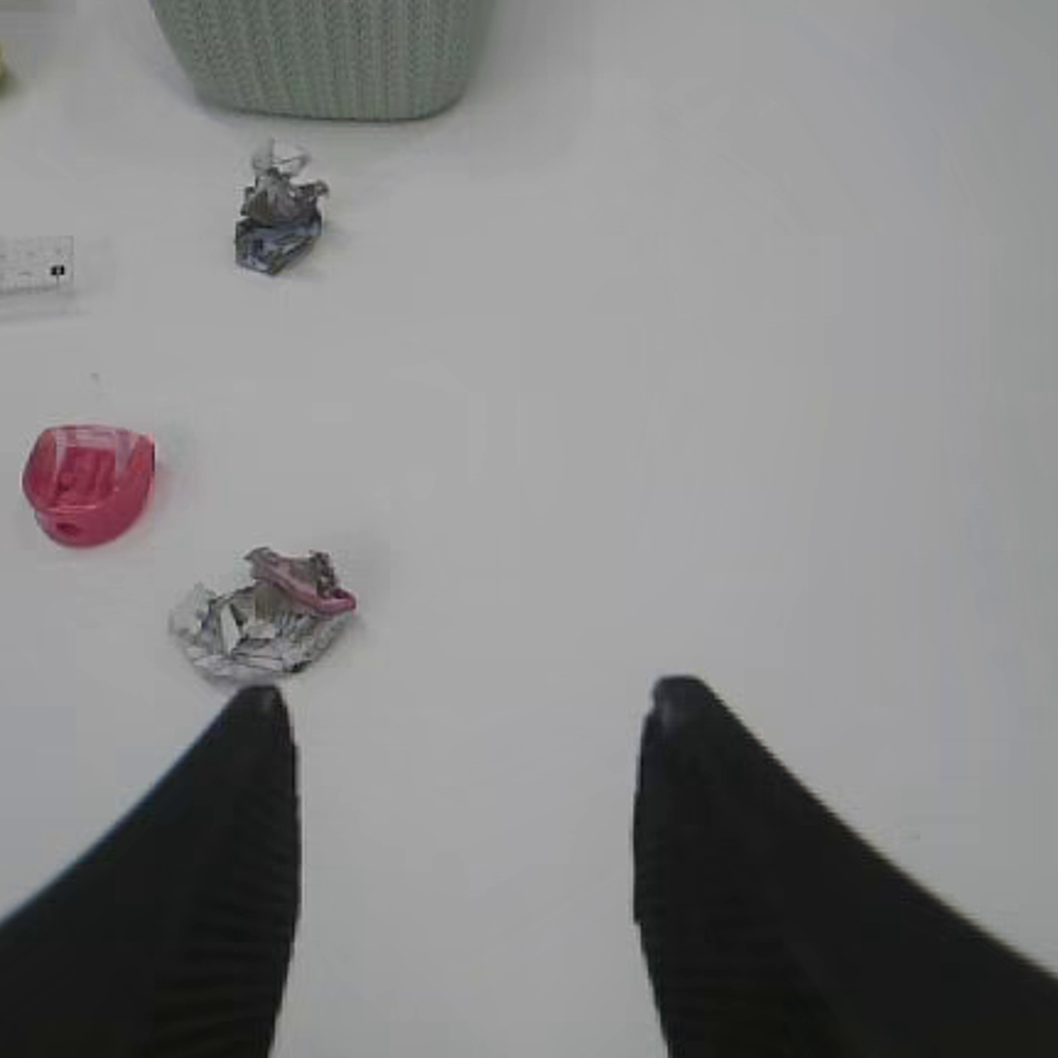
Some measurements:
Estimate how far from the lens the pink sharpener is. 389 mm.
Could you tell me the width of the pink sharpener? 39 mm.
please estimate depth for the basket 472 mm.
